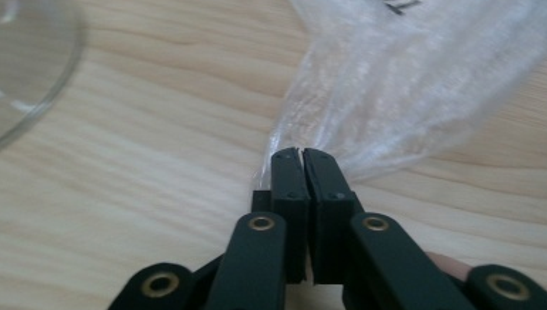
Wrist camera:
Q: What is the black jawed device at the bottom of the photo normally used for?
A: Gripping and picking up objects
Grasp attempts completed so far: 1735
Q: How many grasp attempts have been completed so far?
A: So far, 1735 grasp attempts have been completed.
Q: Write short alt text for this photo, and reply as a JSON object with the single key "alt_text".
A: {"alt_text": "A black gripper pointing at crinkled clear plastic on a light wooden surface, with part of a clear round object at the left."}
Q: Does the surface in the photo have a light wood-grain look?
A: Yes, the surface has a light wood-grain look.
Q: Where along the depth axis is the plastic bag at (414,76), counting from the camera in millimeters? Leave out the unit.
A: 144
